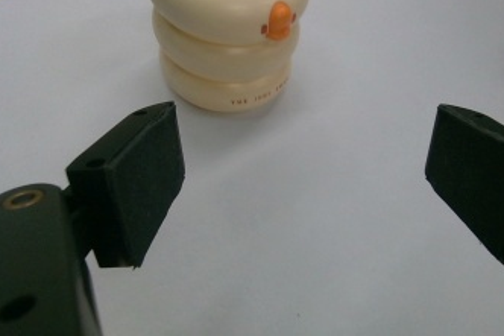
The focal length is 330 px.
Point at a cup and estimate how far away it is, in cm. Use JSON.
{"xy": [226, 35], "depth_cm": 18.7}
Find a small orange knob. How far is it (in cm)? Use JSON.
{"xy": [277, 20], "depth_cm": 18.6}
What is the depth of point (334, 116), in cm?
27.4
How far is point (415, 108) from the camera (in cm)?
29.5
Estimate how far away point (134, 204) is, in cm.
7.6
